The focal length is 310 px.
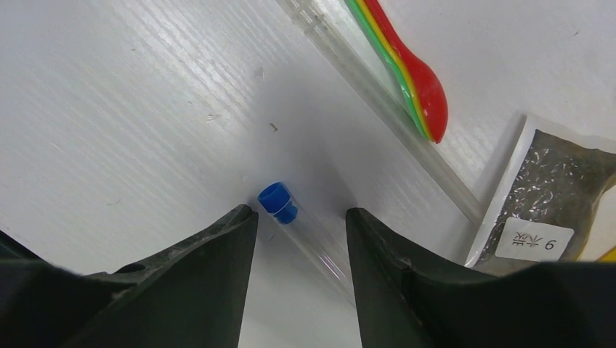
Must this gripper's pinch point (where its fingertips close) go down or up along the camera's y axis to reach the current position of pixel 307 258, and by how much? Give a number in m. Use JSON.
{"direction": "down", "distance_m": 0.026}

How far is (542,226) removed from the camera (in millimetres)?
139

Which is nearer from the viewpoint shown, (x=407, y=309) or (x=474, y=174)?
(x=407, y=309)

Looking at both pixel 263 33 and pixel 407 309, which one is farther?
pixel 263 33

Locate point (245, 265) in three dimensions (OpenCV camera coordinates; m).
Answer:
(-0.024, 0.037, 0.124)

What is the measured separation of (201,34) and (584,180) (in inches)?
6.89

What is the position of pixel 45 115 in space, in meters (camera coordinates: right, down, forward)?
(-0.116, -0.026, 0.139)

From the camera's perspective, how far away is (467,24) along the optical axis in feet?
0.39

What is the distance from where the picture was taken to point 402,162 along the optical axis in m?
0.14

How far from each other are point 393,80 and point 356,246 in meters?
0.07

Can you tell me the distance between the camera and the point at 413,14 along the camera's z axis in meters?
0.12

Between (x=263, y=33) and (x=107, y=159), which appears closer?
(x=263, y=33)

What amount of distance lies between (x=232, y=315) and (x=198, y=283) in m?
0.04

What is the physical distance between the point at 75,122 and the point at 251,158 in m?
0.08

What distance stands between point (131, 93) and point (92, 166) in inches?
1.68

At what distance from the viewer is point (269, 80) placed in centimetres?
13.0

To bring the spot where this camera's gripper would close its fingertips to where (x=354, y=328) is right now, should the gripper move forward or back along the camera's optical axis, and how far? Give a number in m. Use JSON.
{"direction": "forward", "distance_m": 0.029}

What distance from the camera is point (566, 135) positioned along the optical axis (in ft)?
0.44

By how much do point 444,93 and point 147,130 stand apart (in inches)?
5.12

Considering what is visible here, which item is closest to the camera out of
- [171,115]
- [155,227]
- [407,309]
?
[407,309]

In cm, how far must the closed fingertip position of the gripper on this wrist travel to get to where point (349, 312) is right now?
7.0

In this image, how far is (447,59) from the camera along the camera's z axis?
0.12 m

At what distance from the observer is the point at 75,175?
14.9 cm

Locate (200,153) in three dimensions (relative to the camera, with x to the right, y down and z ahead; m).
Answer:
(-0.048, -0.009, 0.143)

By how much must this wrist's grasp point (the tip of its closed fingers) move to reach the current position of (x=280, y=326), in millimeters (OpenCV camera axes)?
(-12, 71, 30)

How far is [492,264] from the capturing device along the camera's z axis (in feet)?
0.48

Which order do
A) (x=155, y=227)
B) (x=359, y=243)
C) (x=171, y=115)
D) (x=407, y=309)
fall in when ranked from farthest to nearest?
(x=155, y=227) → (x=171, y=115) → (x=359, y=243) → (x=407, y=309)
